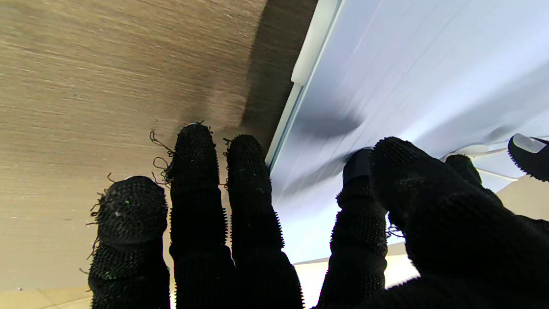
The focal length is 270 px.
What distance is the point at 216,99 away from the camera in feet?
0.390

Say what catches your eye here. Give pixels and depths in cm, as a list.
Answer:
- envelope (451, 44): 9.6 cm

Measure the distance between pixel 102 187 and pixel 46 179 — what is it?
0.027m

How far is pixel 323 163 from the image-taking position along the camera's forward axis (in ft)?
0.443

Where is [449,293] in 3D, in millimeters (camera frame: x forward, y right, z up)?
(48, 31, -25)

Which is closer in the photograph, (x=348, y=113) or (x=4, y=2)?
(x=4, y=2)

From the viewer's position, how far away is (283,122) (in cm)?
12.0

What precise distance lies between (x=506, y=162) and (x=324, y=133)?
0.166 m

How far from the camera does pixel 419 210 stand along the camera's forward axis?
67mm

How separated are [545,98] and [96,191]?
10.11 inches

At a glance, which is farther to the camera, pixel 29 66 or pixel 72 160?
pixel 72 160

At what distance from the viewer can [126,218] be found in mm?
70

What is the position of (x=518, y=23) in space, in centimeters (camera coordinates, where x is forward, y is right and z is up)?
(9.5, 8.7, 4.7)

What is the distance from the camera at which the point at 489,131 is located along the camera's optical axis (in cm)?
15.7

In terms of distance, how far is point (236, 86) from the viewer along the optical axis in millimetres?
114

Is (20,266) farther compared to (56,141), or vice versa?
(20,266)

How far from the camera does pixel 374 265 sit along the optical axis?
10.8 cm

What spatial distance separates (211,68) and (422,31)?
0.076 meters
